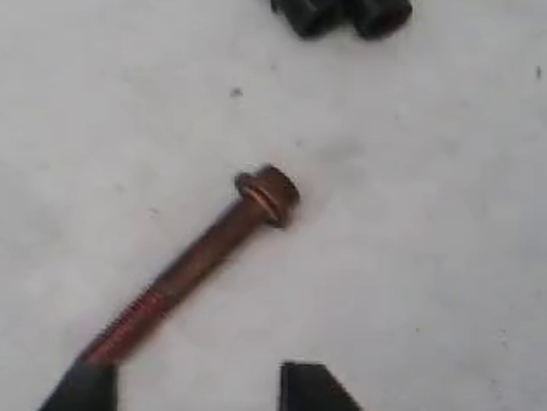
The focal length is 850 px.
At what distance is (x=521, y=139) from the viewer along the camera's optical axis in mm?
252

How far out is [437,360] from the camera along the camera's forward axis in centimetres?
22.1

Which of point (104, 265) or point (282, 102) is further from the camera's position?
point (282, 102)

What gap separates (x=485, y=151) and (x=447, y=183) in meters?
0.016

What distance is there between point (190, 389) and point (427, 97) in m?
0.110

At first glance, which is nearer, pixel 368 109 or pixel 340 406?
pixel 340 406

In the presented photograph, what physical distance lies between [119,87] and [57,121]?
0.82 inches

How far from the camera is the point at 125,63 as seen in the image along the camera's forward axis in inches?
9.73

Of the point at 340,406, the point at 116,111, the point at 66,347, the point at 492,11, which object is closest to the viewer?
the point at 340,406

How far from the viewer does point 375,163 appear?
0.243 metres

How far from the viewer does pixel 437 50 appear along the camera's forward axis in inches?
10.30

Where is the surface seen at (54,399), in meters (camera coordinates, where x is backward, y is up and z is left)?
(-0.101, -0.024, 0.026)

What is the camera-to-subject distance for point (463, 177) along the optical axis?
0.800 feet

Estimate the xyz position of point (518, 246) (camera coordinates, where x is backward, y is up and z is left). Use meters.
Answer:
(-0.237, -0.011, -0.065)

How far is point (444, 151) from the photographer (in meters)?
0.247

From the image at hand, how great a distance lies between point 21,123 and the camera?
23.5cm

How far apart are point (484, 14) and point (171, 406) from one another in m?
0.153

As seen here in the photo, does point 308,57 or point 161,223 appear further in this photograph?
point 308,57

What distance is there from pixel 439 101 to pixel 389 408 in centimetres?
9.2

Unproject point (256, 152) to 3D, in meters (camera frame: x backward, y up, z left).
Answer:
(-0.240, 0.015, 0.005)

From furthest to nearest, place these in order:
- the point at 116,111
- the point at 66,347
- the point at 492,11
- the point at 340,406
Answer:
the point at 492,11
the point at 116,111
the point at 66,347
the point at 340,406

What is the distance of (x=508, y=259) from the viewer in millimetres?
235

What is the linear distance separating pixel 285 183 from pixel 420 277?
4.3 centimetres
